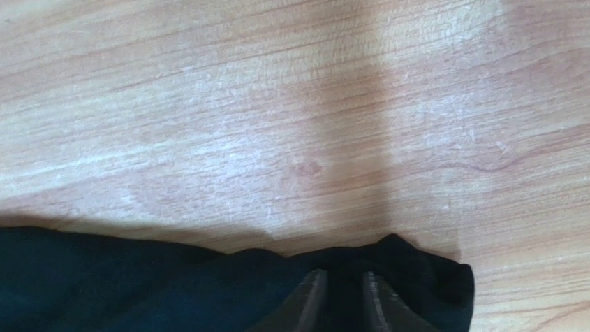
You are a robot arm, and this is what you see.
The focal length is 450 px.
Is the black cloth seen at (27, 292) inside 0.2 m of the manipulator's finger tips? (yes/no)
Yes.
